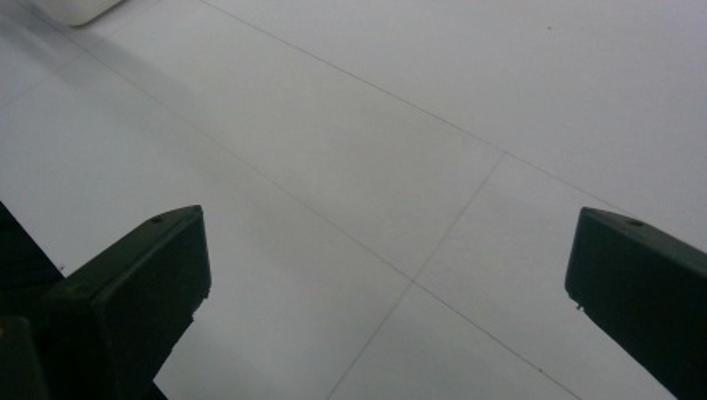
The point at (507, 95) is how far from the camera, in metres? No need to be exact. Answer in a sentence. The point at (507, 95) has a depth from the camera of 0.22 metres.
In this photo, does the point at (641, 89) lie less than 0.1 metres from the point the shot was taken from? Nope
